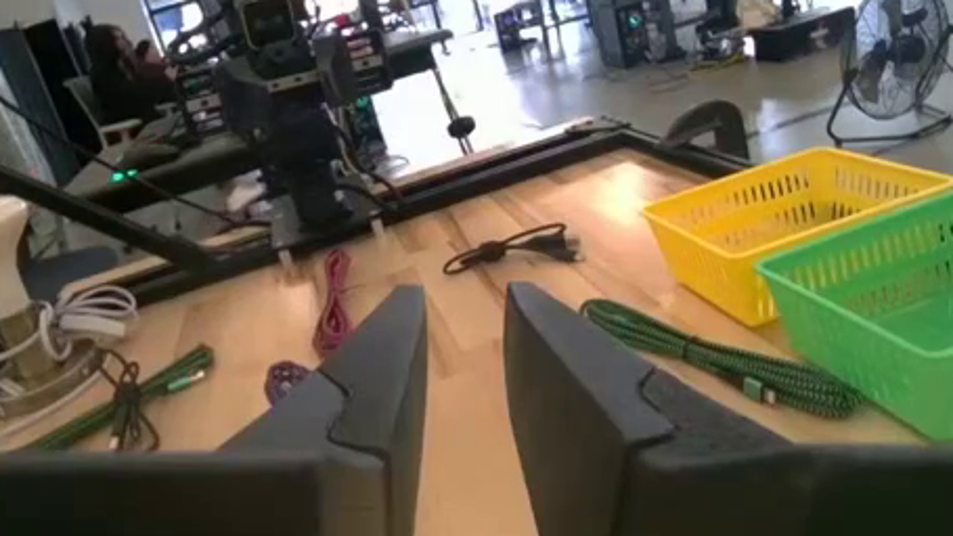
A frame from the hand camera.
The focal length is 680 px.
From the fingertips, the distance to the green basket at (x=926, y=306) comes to 0.397 m.
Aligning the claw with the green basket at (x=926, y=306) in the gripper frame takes 0.286 m to the right and 0.138 m down.
